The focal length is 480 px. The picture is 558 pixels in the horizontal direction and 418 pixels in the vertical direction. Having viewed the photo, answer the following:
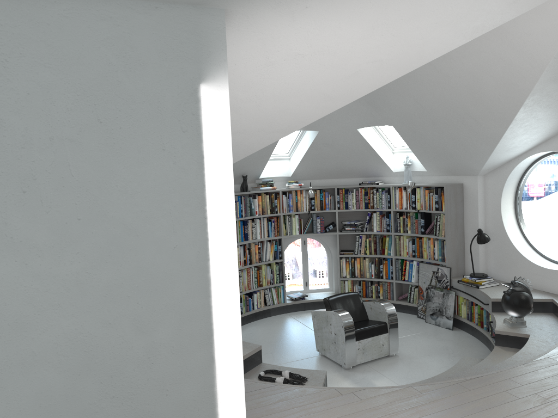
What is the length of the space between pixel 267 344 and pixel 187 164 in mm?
4647

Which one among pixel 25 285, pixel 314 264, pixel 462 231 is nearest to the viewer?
pixel 25 285

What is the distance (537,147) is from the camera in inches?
240

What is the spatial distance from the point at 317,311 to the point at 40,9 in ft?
15.8

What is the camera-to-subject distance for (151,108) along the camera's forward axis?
2.47m

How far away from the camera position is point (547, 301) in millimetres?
5814

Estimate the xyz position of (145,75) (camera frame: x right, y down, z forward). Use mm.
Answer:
(-681, -607, 2457)

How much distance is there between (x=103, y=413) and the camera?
2.44m

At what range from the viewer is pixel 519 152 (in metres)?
6.20

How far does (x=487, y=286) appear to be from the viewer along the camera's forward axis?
253 inches

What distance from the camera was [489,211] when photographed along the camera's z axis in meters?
6.86

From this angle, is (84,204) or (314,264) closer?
(84,204)

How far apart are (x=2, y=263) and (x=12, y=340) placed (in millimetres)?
371

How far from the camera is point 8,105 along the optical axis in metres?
2.22

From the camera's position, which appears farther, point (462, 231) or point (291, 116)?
point (462, 231)

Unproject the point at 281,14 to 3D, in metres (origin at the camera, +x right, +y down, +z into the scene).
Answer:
(0.01, -1.03, 2.75)

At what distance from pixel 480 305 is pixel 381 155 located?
8.60ft

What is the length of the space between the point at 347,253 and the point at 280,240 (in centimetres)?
114

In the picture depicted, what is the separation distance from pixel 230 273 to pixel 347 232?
5.52 metres

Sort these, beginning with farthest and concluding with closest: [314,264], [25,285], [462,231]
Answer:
[314,264], [462,231], [25,285]

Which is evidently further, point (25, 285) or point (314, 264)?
point (314, 264)

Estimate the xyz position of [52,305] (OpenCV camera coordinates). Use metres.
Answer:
(-1.09, 0.54, 2.32)

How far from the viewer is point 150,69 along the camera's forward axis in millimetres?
2467
